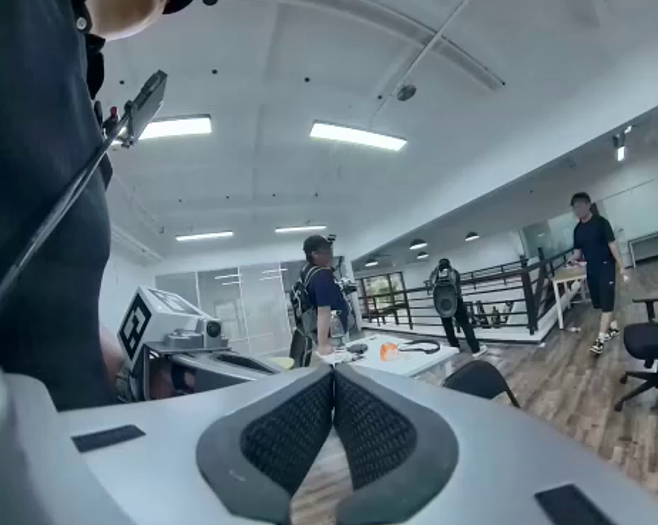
For the folding chair at x=479, y=380 versus the point at x=241, y=306, closer to the camera is the folding chair at x=479, y=380.
The camera is separated from the point at x=447, y=140 by 9.9 feet.
Taking the point at x=194, y=110 as the reference, the point at x=311, y=115 is farther away by 1.9 feet.
The distance of the folding chair at x=479, y=380 from the point at x=259, y=125 is about 11.7 feet.
In this image, the depth of the point at x=248, y=205 is roughly 15.7 feet.
Seen from the camera, the point at x=291, y=202 lies at a depth of 17.0 feet.
